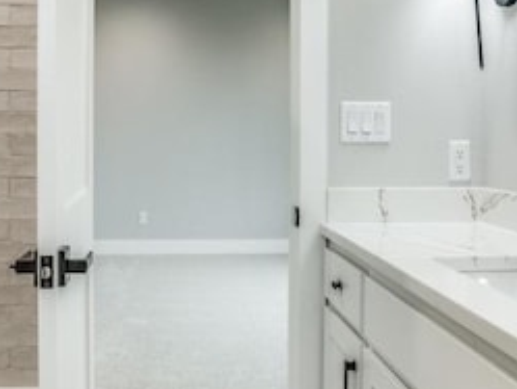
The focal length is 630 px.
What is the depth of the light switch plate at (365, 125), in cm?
191.5
